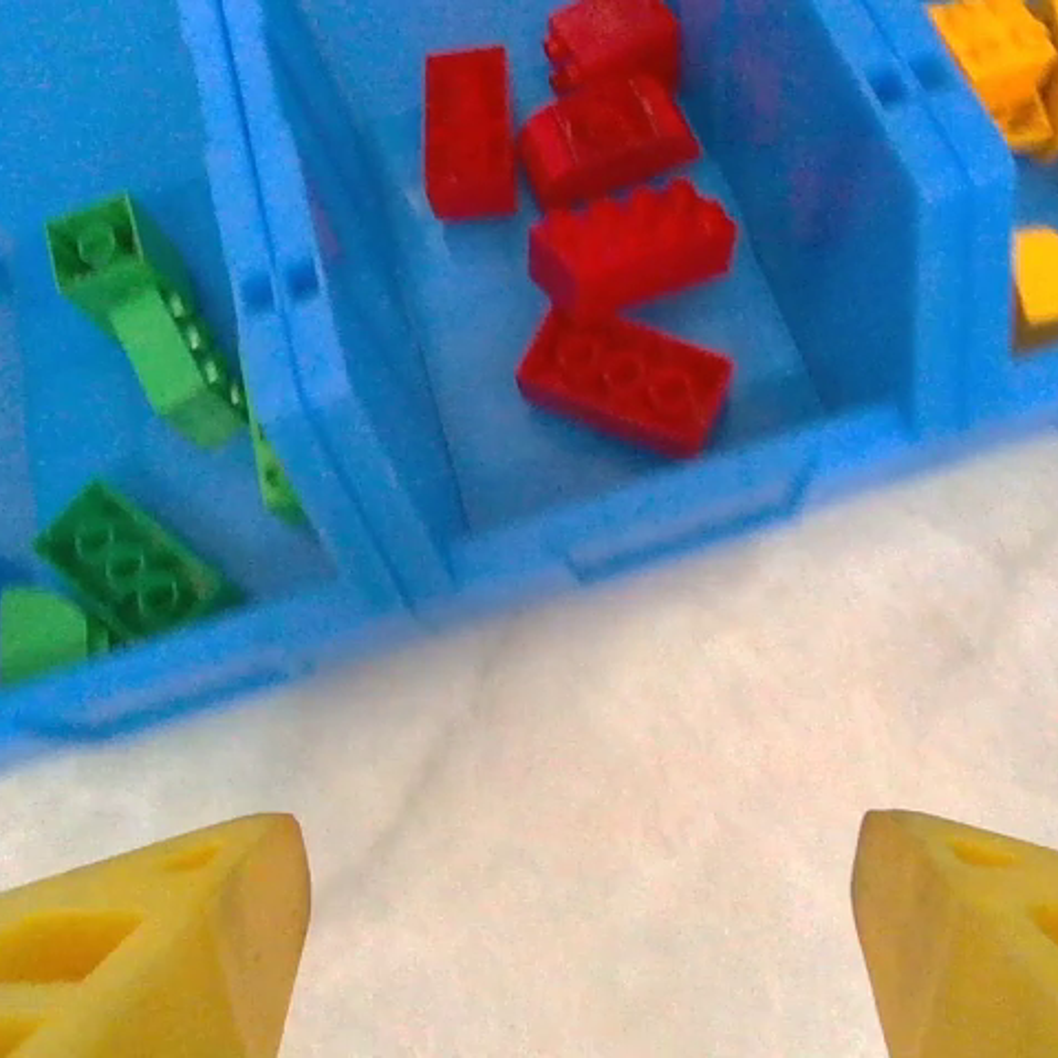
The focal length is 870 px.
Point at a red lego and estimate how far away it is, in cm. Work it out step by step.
Pixel: (644, 386)
Edges: (531, 345), (717, 414)
Size in pixels = √((717 − 531)² + (414 − 345)²) = 198 px
Real size ≈ 6.5 cm
Distance = focal length × real size / size in pixels = 870 × 6.5 / 198 = 28.6 cm
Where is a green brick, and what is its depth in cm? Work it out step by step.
Pixel: (131, 571)
Edges: (94, 616), (170, 536)
Size in pixels = √((170 − 94)² + (616 − 536)²) = 110 px
Real size ≈ 3.3 cm
Distance = focal length × real size / size in pixels = 870 × 3.3 / 110 = 26.1 cm
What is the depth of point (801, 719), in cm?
26.2
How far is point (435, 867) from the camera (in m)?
0.261
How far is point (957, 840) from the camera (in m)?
0.081
